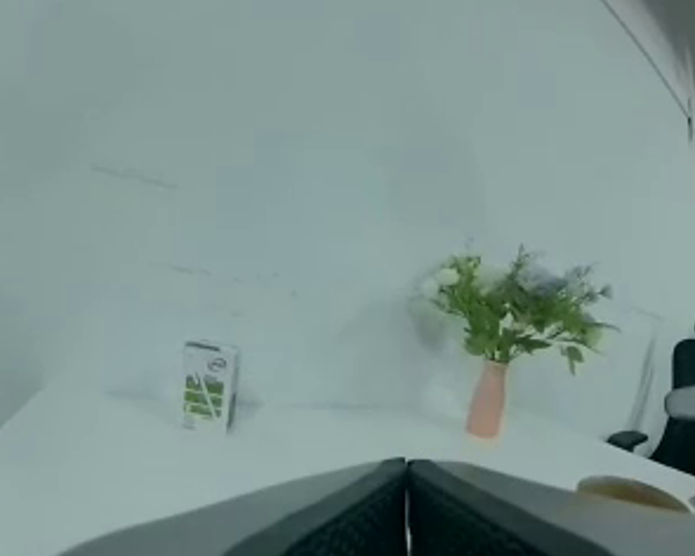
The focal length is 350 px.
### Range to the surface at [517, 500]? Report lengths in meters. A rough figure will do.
0.07

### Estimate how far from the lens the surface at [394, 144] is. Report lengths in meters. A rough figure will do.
0.61

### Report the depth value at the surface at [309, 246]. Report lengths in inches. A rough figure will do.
22

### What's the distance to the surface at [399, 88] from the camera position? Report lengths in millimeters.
610

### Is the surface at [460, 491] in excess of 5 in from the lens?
No.

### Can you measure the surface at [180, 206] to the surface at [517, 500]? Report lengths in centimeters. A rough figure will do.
53

